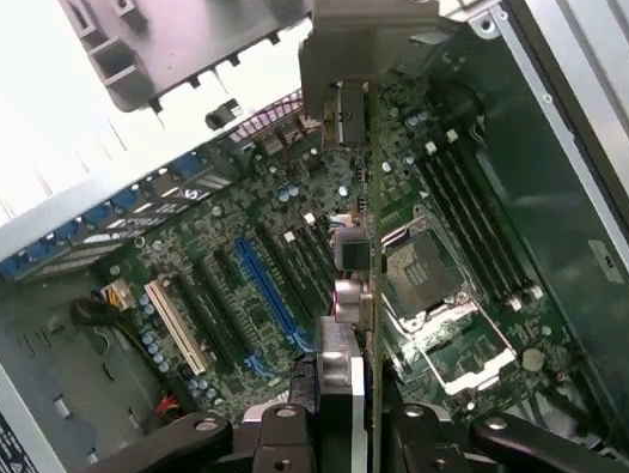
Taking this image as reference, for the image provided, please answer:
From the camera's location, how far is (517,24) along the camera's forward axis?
245 mm

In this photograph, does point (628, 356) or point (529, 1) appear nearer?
point (628, 356)

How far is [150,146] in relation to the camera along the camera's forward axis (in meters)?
0.247

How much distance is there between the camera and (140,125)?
0.413 metres

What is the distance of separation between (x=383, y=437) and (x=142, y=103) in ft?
1.237

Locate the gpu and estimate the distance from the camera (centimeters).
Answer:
(350,301), 13.9 centimeters

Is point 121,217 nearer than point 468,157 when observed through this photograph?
Yes

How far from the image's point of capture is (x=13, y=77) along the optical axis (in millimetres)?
412

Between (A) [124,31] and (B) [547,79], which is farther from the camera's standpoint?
(A) [124,31]

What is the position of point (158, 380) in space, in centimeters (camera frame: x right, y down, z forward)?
(-13.3, 12.3, 40.4)

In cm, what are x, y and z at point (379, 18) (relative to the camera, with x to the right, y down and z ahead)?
(1.3, -4.4, 9.3)

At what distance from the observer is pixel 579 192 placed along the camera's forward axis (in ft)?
0.843

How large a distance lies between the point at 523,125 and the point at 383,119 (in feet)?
0.442

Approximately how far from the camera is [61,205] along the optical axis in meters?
0.249

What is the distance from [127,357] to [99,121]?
205 millimetres

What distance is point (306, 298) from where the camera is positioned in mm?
398

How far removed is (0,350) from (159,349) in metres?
0.147

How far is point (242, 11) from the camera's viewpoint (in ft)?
1.324

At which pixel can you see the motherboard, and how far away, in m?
(298, 216), 0.396 m
